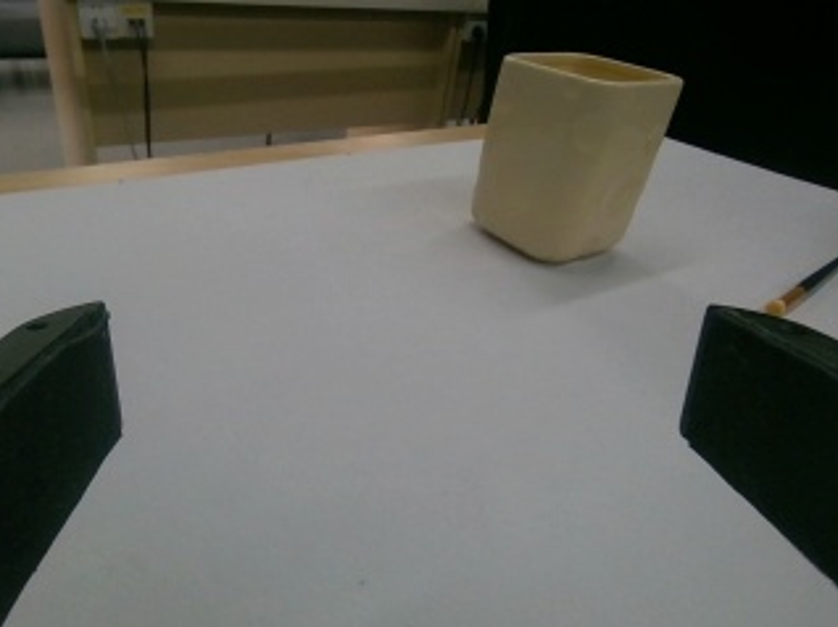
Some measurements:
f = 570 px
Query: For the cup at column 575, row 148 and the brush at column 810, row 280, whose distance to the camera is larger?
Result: The brush.
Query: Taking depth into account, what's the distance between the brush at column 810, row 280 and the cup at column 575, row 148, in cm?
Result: 19.0 centimeters.
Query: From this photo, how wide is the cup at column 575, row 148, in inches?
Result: 3.9 inches.
